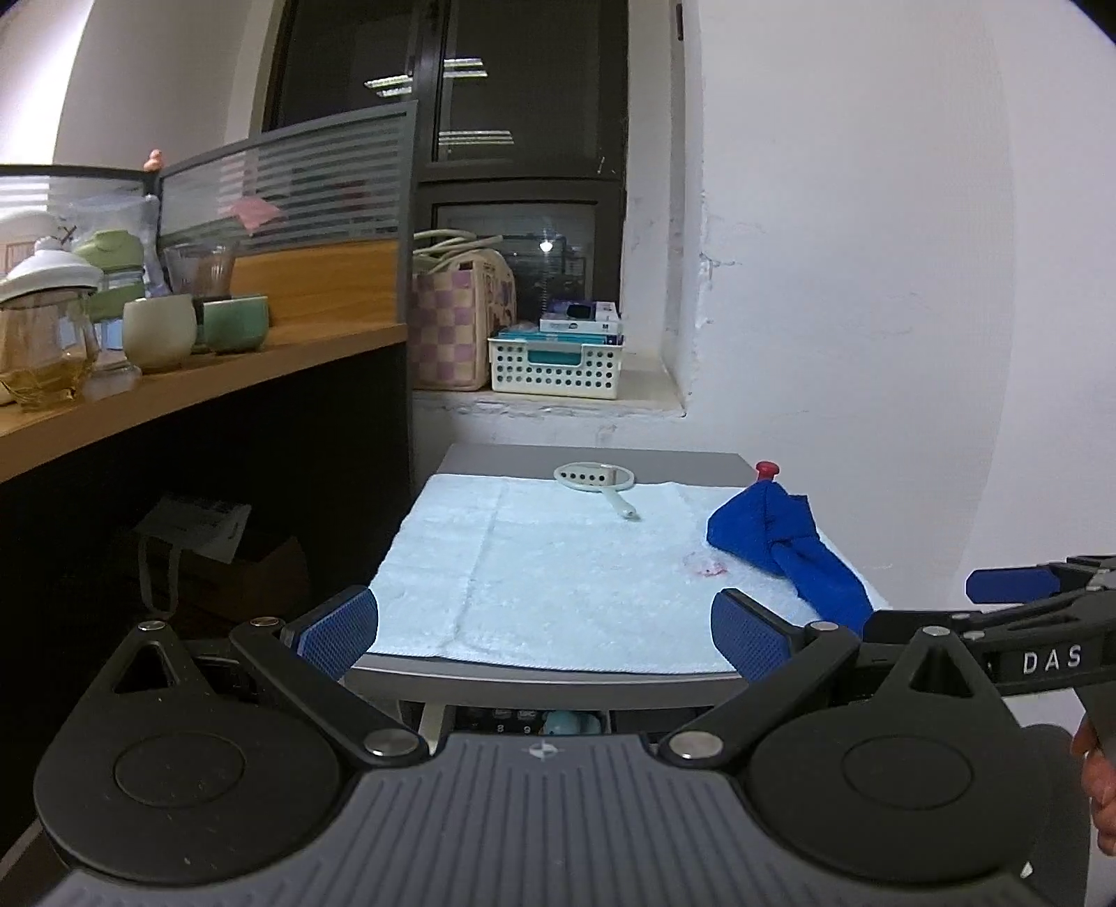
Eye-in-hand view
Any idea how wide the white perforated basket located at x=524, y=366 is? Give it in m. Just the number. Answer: 0.080
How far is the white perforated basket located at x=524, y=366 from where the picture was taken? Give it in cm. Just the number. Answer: 76.5
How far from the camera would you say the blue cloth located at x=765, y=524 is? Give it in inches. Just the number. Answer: 15.3
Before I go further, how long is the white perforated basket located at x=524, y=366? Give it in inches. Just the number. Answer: 7.6
